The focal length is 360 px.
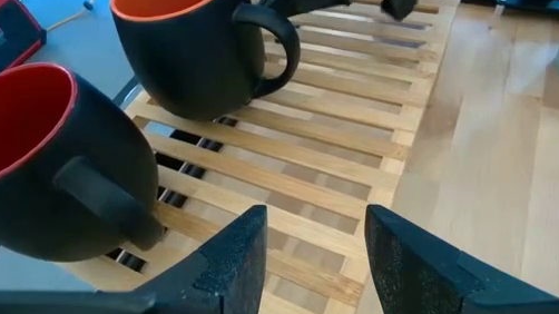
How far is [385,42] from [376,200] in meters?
0.18

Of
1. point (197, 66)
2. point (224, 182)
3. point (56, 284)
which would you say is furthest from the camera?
point (56, 284)

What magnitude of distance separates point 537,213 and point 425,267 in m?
0.41

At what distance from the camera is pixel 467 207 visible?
1.343 ft

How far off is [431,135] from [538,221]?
0.504ft

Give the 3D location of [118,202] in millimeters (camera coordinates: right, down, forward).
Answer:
(-80, 22, 179)

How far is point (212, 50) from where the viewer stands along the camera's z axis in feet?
0.79

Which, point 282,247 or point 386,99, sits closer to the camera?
point 282,247

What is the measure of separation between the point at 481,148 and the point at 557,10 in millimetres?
293

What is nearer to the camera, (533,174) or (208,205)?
(208,205)

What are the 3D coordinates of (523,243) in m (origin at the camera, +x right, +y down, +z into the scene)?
(0.258, 0.091, 0.376)

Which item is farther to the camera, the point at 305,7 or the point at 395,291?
the point at 305,7

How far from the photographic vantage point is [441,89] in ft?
1.69

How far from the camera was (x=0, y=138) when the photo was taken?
0.722 feet

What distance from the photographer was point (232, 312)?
0.210 feet

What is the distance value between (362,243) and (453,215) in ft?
0.74

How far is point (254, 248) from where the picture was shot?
0.269 ft

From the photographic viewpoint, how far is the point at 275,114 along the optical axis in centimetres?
31.2

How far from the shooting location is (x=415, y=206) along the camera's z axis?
42.0cm

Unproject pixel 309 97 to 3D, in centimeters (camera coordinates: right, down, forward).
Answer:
(2.6, -5.2, 31.6)

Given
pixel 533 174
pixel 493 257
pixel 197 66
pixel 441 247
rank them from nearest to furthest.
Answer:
pixel 441 247 → pixel 197 66 → pixel 493 257 → pixel 533 174

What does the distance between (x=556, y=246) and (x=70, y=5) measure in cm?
312.8

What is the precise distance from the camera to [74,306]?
0.04 metres
